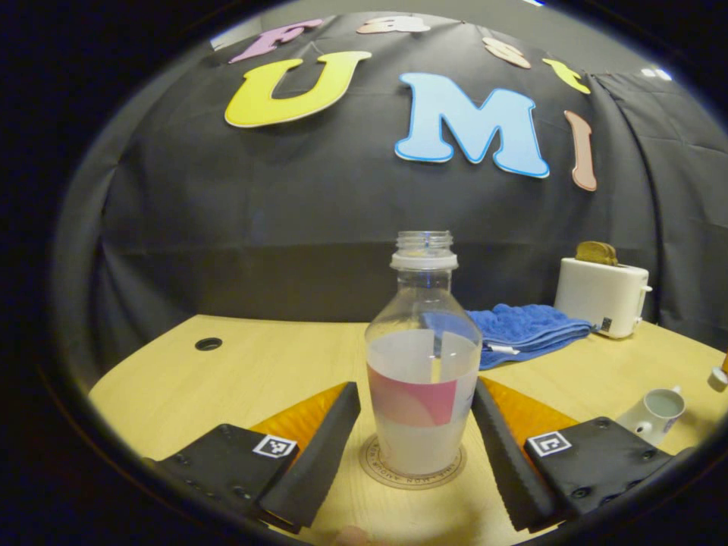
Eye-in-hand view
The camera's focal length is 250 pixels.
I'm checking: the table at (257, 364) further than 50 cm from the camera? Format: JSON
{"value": false}

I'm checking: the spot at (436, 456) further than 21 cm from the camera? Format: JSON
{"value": false}

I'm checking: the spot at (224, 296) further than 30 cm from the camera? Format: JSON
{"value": true}

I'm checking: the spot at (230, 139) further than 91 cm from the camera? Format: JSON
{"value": false}

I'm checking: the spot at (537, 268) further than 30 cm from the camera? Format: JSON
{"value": true}

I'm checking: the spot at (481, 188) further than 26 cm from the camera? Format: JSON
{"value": true}

